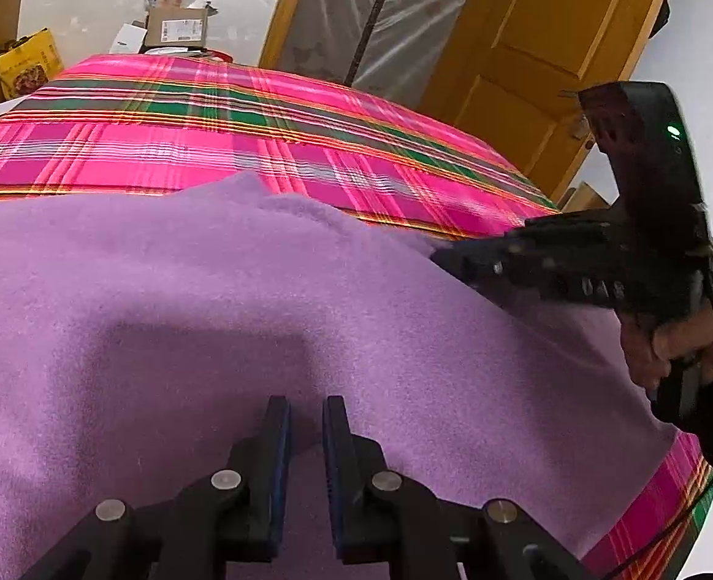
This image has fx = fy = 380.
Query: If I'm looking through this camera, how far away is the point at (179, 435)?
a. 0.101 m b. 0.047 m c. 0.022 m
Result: a.
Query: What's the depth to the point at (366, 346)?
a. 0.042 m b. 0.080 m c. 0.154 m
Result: c.
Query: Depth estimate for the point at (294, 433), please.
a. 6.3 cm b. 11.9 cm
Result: b.
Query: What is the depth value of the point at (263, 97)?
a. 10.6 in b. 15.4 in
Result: b.
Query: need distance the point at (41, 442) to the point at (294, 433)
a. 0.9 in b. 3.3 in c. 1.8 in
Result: b.
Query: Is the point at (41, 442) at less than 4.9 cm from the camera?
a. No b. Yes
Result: a.
